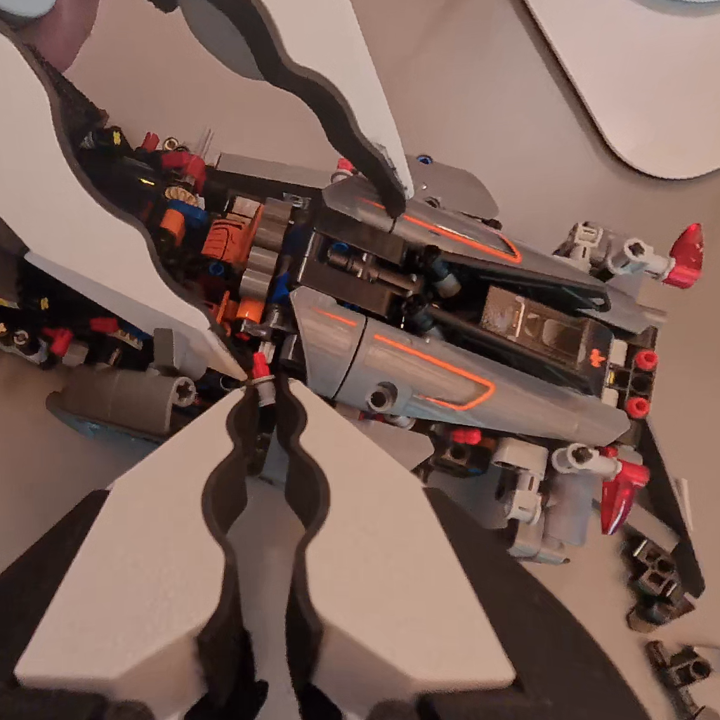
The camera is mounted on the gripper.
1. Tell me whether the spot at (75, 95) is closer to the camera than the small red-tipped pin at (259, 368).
nope
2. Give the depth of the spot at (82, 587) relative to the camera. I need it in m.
I'd estimate 0.064 meters.
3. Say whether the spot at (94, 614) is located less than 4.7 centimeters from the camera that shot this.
nope
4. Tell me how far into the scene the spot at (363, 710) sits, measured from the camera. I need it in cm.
Approximately 6.5 centimeters.
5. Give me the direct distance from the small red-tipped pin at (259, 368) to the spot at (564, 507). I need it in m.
They're about 0.103 meters apart.
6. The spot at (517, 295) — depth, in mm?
Depth: 163 millimeters.
